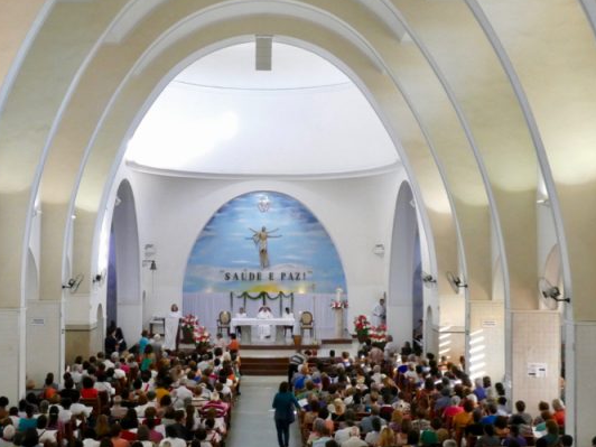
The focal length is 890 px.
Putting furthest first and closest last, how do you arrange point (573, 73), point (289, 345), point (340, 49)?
point (289, 345) > point (340, 49) > point (573, 73)

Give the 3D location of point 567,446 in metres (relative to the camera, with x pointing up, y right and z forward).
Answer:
(-2.74, 3.30, 10.96)

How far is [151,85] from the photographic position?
20908 mm

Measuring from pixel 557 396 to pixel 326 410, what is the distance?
14.2 feet

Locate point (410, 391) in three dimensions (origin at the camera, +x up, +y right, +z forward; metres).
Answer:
(-3.23, 2.16, 17.07)

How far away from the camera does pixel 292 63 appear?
28117 mm

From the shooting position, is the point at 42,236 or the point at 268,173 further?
the point at 268,173

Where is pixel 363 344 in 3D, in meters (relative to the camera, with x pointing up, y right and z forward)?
(-3.53, 1.90, 25.87)

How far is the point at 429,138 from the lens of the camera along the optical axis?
59.1 feet

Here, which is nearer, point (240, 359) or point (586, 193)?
point (586, 193)

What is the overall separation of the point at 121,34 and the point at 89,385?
277 inches

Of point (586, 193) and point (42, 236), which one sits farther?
point (42, 236)

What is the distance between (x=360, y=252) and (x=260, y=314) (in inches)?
160

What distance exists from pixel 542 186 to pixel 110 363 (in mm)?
9338

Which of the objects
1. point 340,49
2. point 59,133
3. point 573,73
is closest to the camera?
point 573,73

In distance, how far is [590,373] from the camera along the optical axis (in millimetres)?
11690

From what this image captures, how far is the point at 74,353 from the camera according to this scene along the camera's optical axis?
2049 centimetres

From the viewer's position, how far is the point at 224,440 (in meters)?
14.9

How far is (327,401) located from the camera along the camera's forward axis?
47.5 ft

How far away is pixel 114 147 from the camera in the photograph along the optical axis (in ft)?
68.6

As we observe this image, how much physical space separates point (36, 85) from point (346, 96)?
16.1 m

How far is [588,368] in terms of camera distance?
1171 centimetres

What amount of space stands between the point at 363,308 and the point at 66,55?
17.5 meters
